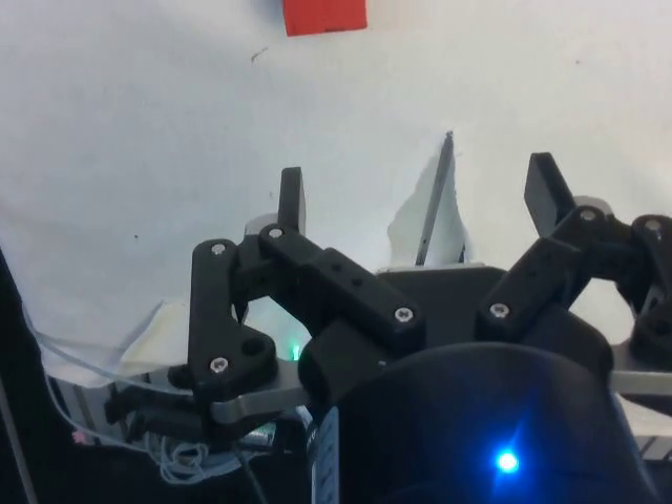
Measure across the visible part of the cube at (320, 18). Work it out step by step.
True size ≈ 5.0 cm
Edges: (284, 18), (368, 18)
Size in the image = 368 - 284 = 84 px
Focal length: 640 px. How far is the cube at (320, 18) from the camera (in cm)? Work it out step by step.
Distance from the camera = focal length × true size / size in the image = 640 × 5.0 / 84 = 38.1 cm
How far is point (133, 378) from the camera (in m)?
0.707
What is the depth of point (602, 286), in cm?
62.4
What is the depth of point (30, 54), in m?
0.449
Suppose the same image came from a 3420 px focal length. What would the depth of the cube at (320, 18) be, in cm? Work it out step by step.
Distance from the camera = focal length × true size / size in the image = 3420 × 5.0 / 84 = 203.6 cm
